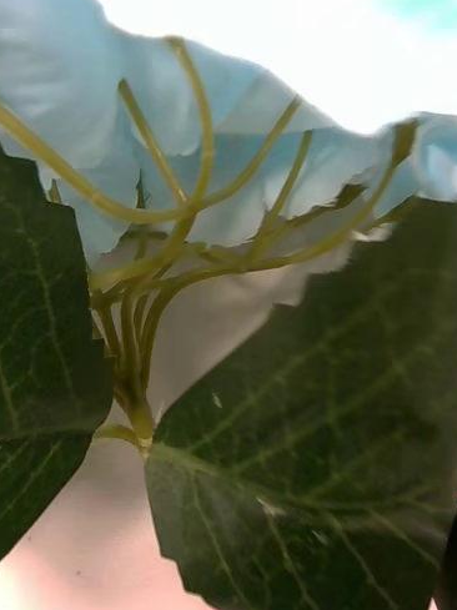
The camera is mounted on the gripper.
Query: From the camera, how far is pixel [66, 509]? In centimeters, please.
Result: 12.2cm
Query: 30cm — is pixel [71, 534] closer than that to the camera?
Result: Yes
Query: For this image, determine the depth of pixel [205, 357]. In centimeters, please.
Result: 11.9cm
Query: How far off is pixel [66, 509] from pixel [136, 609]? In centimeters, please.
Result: 3.2cm
